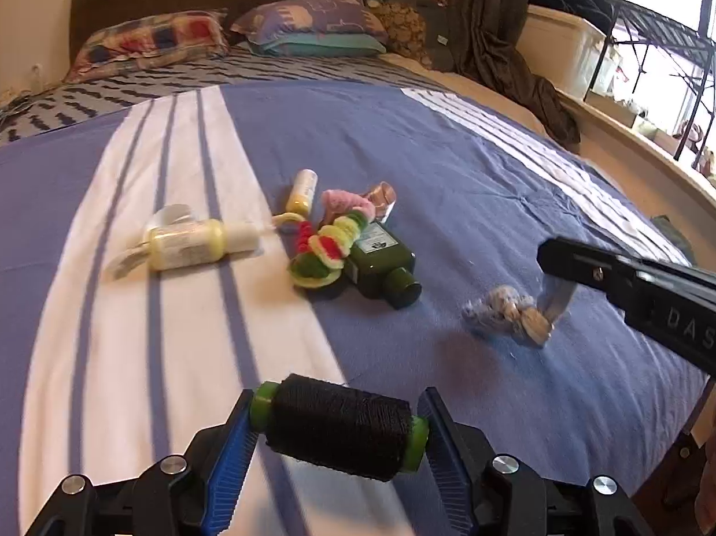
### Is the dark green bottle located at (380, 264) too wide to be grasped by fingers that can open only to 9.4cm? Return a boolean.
false

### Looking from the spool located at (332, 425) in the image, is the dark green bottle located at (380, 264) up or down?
up

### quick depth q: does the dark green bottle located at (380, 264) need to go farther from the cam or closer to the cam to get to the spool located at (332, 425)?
closer

